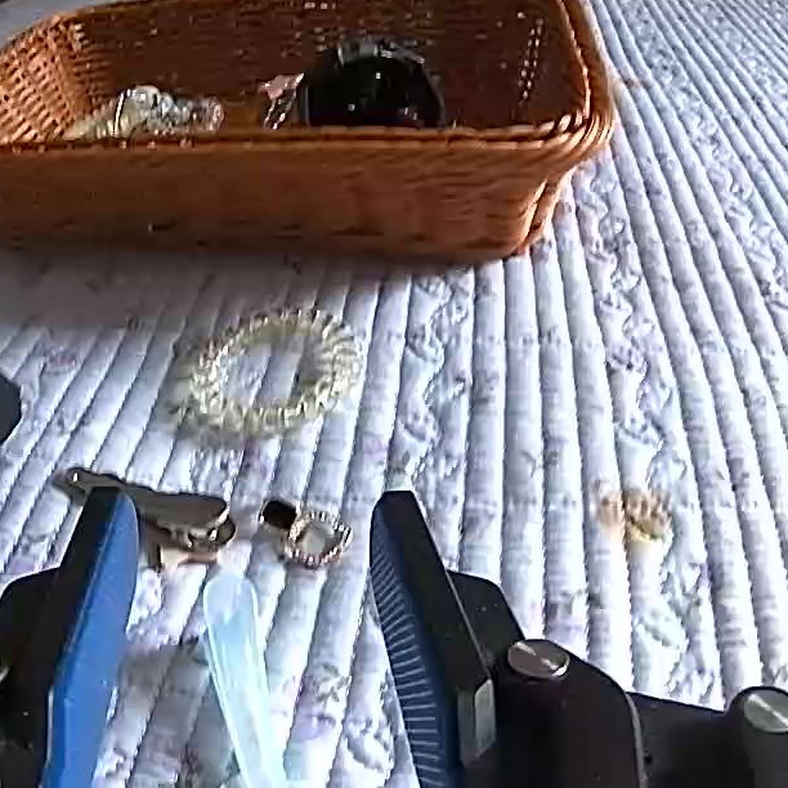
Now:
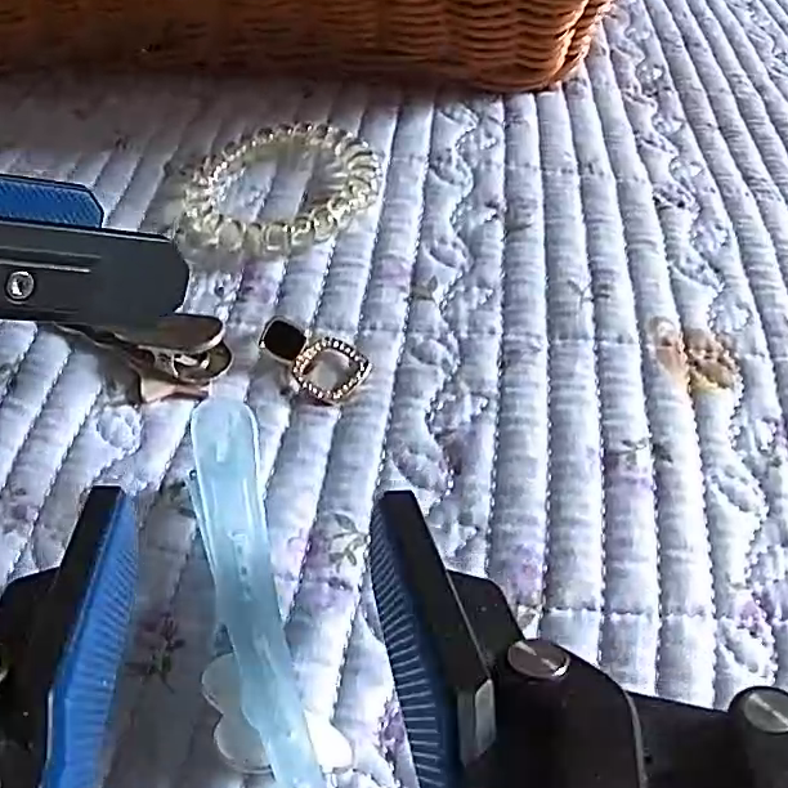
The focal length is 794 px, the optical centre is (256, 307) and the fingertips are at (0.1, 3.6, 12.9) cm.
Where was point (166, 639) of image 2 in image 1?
[188, 765]
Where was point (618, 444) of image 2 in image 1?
[557, 596]
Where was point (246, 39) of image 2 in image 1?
[242, 221]
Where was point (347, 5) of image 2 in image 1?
[330, 197]
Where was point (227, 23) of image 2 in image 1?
[224, 210]
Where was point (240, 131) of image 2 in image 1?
[238, 313]
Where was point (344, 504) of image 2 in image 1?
[329, 653]
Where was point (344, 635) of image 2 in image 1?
[329, 759]
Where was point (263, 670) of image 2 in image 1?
[265, 786]
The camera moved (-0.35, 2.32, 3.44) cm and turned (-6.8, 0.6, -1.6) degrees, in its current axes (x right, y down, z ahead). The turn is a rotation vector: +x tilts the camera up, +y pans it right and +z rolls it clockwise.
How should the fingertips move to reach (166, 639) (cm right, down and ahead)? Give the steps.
Same point in image 1: (188, 765)
Lens distortion: too large to triangulate
Depth by eye: about 13.0 cm
Right of the camera: about -1.6 cm
Down from the camera: about 5.8 cm
Offset = (right, down, depth) - fingertips = (-1.6, 5.8, 13.0) - (0.1, 3.6, 12.9) = (-1.7, 2.2, 0.1) cm
Between the fingers? no
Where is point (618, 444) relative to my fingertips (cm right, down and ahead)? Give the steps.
Same point in image 1: (557, 596)
Lens distortion: large, but it mostly cancels out here
Without the rotation = (557, 596) rotated by (6.8, -0.6, 1.6) degrees = (531, 500)
Parallax in x = 531 - 618 = -87 px
Pixels from centre = 531 - 256 = 275 px
Depth = (focal length * move right - pixels from centre * move ahead) / parallax = (794 * (-0.35) - 275 * 3.44) / (-87) = (-277.9 - 946) / (-87) = -1223.9 / (-87) = 14.1 cm
Right of the camera: about 7.0 cm
Down from the camera: about 2.7 cm
Offset = (right, down, depth) - fingertips = (7.0, 2.7, 14.1) - (0.1, 3.6, 12.9) = (6.9, -0.9, 1.2) cm
Between the fingers? no
